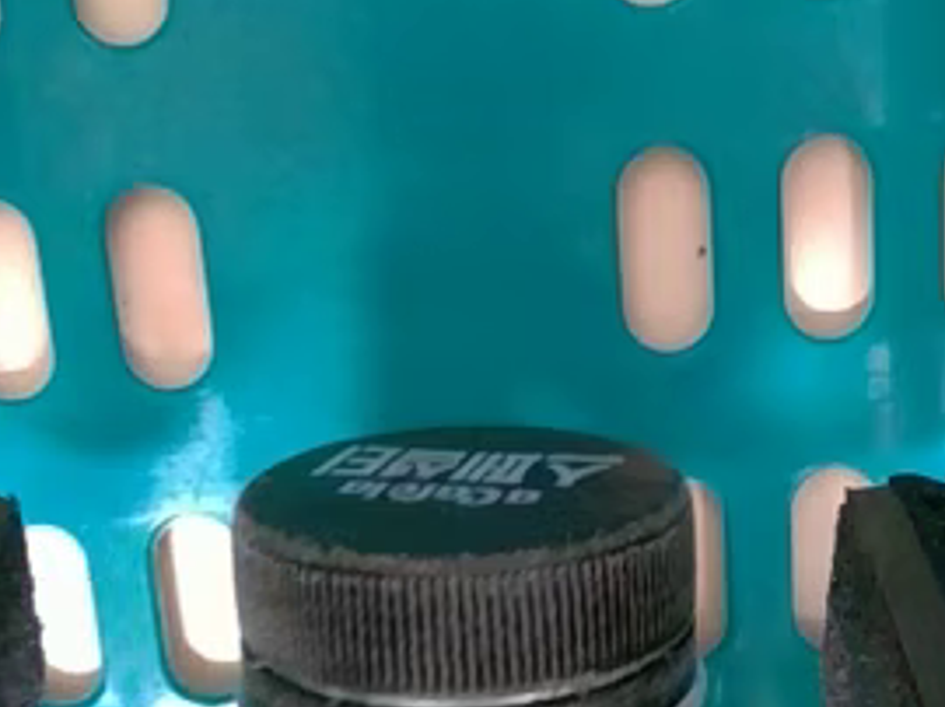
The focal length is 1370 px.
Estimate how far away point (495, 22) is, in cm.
14.6
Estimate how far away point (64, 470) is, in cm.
15.6
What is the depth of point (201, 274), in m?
0.151
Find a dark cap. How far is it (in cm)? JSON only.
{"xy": [467, 603], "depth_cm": 10.1}
